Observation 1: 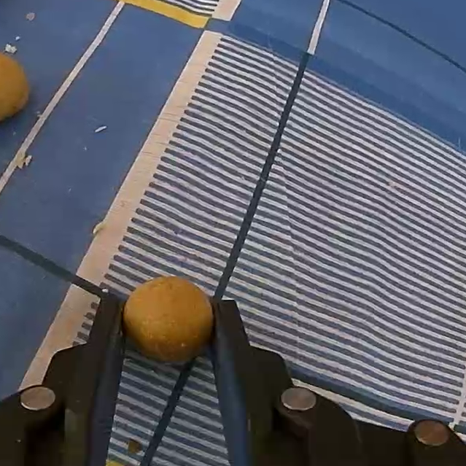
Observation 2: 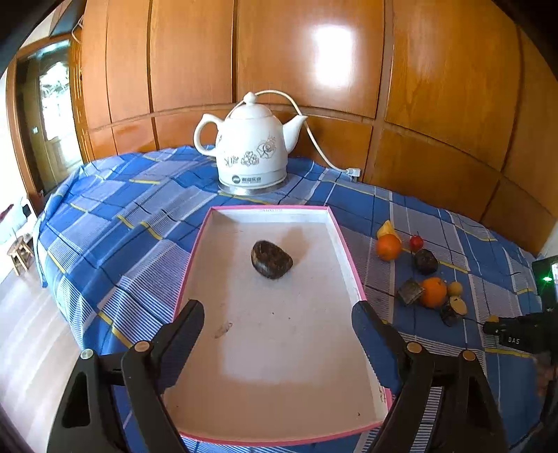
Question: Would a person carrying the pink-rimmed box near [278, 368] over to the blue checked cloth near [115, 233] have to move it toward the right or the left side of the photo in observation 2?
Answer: left

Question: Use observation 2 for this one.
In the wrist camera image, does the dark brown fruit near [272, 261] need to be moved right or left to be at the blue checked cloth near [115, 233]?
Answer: left

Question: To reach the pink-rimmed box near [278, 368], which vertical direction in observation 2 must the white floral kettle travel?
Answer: down

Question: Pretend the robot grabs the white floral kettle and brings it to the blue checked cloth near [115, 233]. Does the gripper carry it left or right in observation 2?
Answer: left

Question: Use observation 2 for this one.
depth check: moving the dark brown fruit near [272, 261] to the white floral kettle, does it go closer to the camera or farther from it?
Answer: farther

